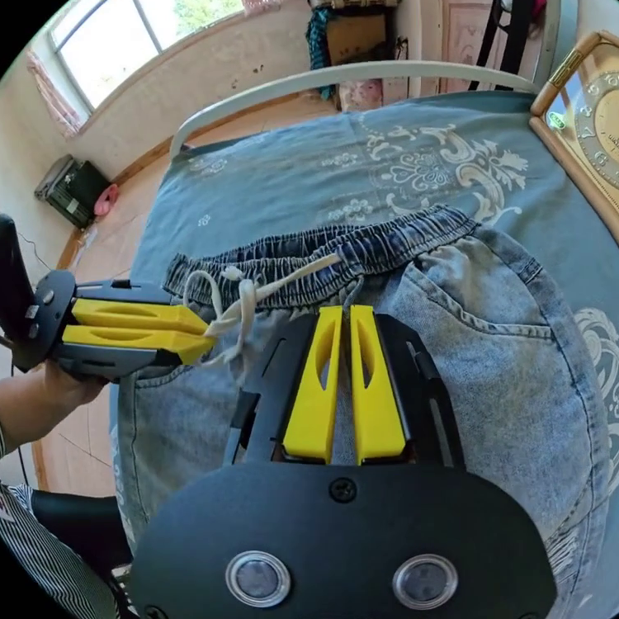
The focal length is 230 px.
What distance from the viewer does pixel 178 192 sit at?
1.403 feet

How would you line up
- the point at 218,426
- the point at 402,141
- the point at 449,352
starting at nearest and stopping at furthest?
the point at 449,352 < the point at 218,426 < the point at 402,141

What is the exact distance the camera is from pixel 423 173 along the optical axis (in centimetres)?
28.2

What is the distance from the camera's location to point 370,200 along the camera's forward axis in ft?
0.94

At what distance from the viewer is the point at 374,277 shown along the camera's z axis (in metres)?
0.22

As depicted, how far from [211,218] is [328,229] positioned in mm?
221

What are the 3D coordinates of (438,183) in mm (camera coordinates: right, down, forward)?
(179, -184, 269)

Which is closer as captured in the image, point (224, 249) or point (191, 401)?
point (191, 401)

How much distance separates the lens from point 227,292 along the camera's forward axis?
0.24 metres

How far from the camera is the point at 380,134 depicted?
1.108ft

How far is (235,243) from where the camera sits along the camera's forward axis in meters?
0.32

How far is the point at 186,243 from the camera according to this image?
0.35 metres

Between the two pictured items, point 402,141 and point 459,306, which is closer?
point 459,306

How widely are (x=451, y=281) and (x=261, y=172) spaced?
36.5cm

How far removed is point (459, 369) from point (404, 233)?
0.14m

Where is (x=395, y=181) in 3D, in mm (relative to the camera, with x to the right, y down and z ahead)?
(119, -188, 289)

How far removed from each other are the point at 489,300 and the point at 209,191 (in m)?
0.47

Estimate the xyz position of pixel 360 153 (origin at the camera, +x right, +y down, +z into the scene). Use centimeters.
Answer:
(7.6, -26.0, 32.9)

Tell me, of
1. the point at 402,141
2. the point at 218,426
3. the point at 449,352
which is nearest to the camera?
the point at 449,352

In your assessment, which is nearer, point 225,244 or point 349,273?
point 349,273

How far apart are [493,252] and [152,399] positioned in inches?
17.09

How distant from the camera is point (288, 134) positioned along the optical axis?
406 mm

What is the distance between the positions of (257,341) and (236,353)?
2.6 centimetres
